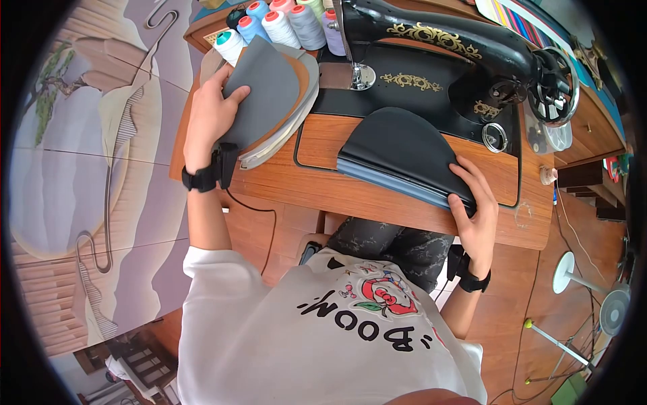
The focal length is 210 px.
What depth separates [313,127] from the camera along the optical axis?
348 millimetres

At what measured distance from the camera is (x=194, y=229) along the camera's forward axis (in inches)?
10.56

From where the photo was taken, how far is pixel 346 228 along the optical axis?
539 millimetres

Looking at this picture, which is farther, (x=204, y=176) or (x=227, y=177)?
(x=227, y=177)

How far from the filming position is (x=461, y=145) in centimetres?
28.8

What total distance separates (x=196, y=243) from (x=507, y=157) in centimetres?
56.0

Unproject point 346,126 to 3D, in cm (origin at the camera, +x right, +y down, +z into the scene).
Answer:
(3.4, -13.3, 33.7)

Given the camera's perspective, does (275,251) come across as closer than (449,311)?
No

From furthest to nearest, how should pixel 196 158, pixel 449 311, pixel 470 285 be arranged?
pixel 449 311 → pixel 470 285 → pixel 196 158

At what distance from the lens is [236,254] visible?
1.027 ft

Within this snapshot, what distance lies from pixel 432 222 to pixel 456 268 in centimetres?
10.2

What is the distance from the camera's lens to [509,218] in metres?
0.26

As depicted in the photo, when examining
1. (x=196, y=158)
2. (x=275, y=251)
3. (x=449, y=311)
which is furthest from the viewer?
(x=275, y=251)

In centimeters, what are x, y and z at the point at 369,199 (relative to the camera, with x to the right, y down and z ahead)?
(6.8, -0.8, 32.5)

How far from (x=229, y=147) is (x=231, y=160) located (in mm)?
22

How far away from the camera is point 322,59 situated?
0.35 m

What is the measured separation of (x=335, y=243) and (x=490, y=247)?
0.38m

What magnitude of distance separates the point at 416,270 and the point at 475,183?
0.32 metres

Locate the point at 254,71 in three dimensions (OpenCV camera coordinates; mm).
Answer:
(-109, -200, 252)

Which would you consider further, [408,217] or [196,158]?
[408,217]

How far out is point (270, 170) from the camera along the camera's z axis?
0.36 metres

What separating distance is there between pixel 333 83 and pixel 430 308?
486mm

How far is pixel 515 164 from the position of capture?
0.856 ft
